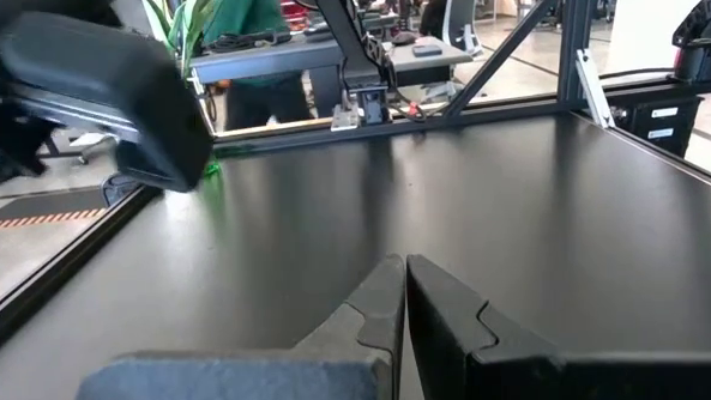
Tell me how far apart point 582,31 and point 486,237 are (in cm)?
48.3

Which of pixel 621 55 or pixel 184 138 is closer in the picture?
pixel 184 138

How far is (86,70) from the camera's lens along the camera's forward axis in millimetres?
97

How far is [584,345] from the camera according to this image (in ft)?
0.839

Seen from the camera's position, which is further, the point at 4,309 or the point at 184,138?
the point at 4,309

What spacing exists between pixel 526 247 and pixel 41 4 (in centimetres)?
37.1

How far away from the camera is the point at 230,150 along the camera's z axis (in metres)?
0.734

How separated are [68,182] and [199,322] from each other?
12.134 ft

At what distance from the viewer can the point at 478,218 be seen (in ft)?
1.380

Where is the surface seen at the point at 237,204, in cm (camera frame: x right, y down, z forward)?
(-16.1, 0.6, 54.0)

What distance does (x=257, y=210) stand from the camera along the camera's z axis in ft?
1.694

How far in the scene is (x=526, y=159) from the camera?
534 millimetres

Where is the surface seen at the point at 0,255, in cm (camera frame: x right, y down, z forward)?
(-205.7, 32.4, 231.2)

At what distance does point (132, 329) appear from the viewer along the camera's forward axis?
0.346 metres

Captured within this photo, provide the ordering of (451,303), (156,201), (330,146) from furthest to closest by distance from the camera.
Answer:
(330,146)
(156,201)
(451,303)

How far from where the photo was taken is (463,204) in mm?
452

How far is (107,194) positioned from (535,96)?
30.18 inches

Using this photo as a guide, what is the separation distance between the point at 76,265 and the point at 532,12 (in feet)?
2.484

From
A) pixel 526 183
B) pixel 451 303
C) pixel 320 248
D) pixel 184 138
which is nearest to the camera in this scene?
pixel 451 303

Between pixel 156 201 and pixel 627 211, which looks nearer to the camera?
pixel 627 211

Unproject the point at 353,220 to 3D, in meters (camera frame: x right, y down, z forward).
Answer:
(-0.002, 0.024, 0.454)

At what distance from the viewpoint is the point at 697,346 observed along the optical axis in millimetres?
246

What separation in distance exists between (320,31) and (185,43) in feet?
1.713
